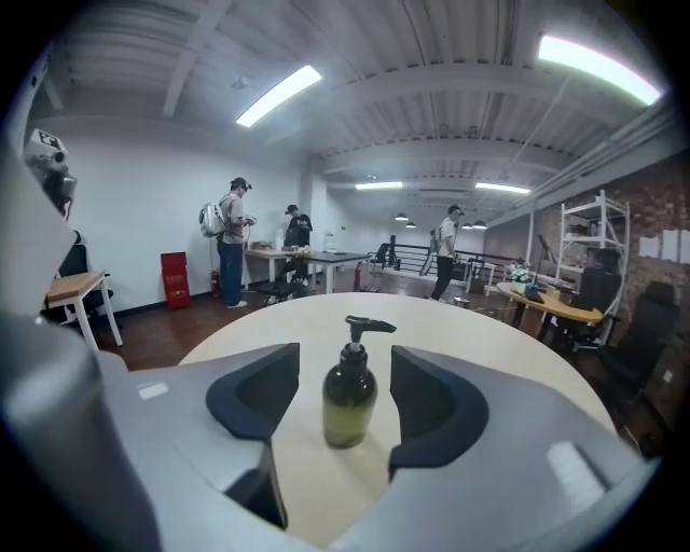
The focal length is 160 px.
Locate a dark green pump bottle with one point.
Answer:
(350, 394)

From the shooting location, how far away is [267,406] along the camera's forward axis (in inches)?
2.36

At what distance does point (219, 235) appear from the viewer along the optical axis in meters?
1.52

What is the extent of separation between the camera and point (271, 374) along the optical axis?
0.07 metres

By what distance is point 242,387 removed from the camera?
0.05m

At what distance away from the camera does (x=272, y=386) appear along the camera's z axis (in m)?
0.07

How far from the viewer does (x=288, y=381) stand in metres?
0.08

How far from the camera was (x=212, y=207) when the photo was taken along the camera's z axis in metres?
1.35

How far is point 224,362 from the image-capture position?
0.06m
